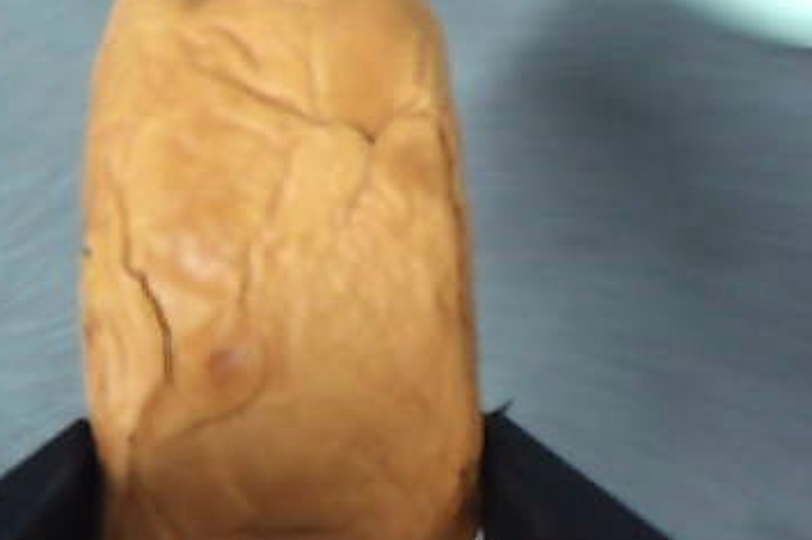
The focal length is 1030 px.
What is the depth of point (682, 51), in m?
0.25
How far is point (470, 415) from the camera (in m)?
0.11
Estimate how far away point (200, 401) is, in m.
0.10
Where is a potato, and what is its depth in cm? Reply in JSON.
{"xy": [282, 396], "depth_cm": 10.4}
